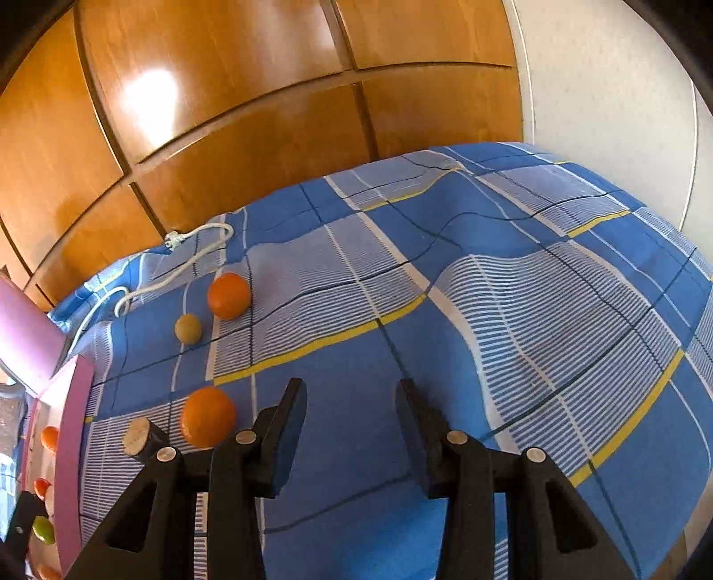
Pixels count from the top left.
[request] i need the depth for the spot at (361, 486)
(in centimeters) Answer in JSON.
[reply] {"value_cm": 11.1}
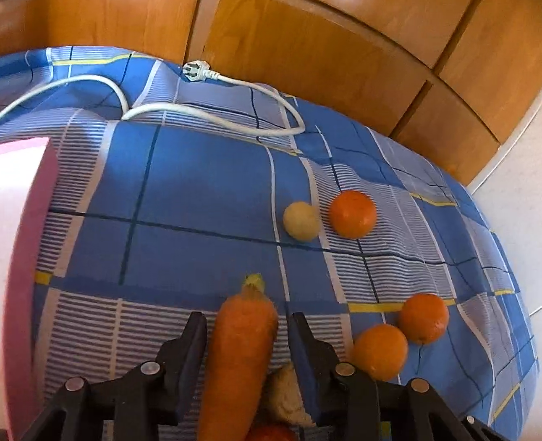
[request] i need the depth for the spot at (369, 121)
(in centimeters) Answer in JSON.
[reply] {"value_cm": 43.0}
